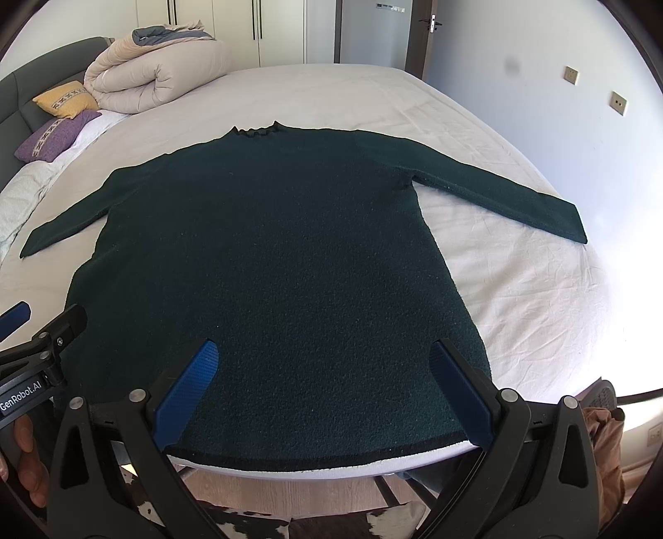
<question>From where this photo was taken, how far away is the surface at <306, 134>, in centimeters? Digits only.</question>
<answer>46.9</answer>
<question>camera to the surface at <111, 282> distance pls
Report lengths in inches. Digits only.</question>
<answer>9.8</answer>
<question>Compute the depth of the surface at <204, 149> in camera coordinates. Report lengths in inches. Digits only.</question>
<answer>17.6</answer>
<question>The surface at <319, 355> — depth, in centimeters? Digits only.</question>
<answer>20.3</answer>
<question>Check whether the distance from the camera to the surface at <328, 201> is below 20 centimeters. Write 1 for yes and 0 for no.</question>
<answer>0</answer>
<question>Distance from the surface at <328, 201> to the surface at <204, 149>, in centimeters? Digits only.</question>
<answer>32.0</answer>
